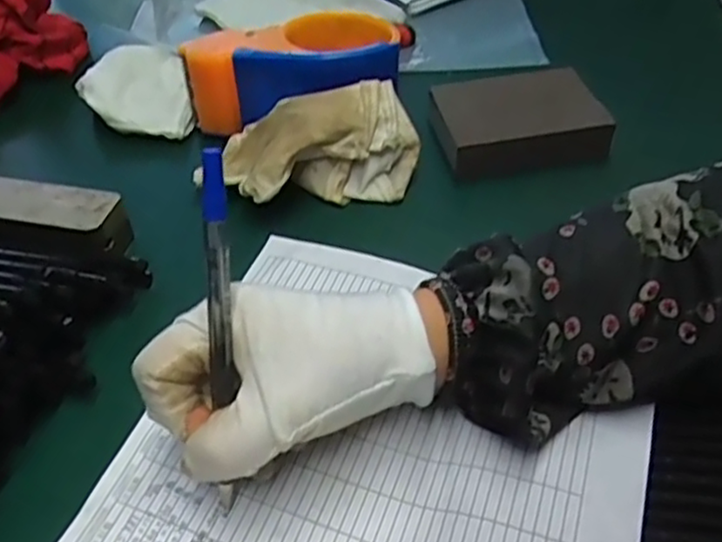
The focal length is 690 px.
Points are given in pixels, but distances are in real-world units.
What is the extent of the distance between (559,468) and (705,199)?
0.122 metres

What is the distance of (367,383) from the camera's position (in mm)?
251

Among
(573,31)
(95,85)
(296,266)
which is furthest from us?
(573,31)

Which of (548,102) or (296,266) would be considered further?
(548,102)

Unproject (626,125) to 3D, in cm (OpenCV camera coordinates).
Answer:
(27.2, -15.0, 71.1)

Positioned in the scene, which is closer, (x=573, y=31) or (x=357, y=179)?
(x=357, y=179)

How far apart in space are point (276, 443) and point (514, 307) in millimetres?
99

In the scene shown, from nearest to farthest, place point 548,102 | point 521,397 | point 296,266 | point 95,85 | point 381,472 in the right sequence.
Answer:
point 521,397
point 381,472
point 296,266
point 548,102
point 95,85

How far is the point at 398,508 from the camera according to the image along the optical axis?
0.270 m

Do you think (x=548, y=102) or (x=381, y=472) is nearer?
(x=381, y=472)

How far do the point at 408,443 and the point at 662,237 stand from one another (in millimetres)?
132

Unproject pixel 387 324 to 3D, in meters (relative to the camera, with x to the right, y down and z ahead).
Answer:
(0.010, 0.020, 0.258)

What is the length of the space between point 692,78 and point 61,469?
632mm

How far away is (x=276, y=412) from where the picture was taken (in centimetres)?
23.6

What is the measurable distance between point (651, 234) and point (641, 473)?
0.093 m

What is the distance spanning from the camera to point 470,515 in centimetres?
26.0

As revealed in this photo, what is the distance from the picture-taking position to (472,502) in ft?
0.867

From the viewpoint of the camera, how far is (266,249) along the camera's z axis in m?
0.381

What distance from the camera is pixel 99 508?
0.905ft

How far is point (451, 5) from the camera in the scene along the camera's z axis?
0.583m

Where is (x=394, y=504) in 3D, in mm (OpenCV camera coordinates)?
(13, 92, 271)

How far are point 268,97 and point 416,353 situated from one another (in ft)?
0.779

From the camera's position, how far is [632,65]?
25.78 inches
